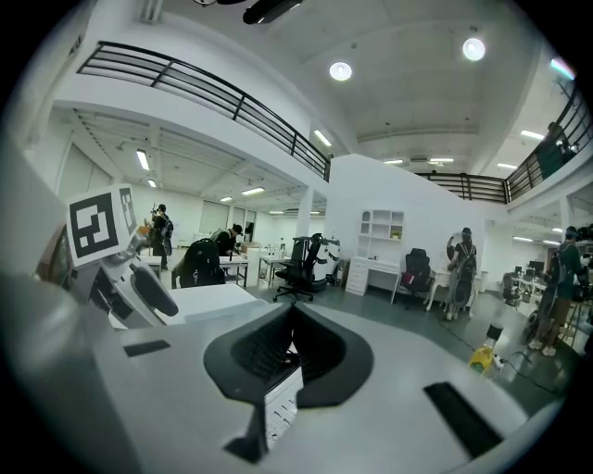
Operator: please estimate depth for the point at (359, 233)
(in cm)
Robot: 308.2 centimeters
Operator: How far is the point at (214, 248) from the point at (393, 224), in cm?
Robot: 320.4 centimeters
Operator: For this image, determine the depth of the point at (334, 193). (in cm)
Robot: 375.8 centimeters
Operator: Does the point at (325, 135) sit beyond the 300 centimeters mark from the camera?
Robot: yes
